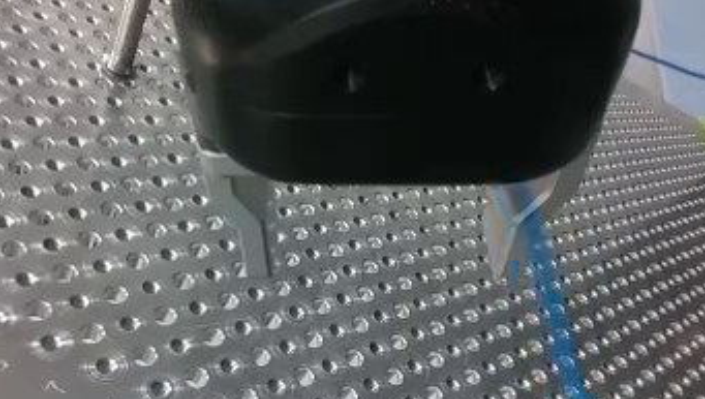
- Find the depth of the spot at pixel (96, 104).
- roughly 30.9 centimetres
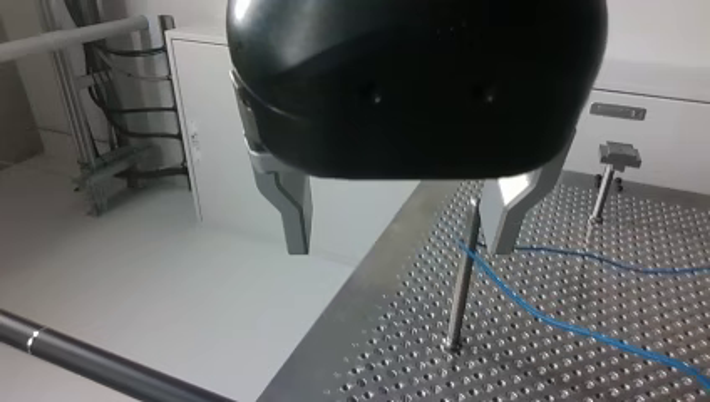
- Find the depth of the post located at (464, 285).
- roughly 44.1 centimetres
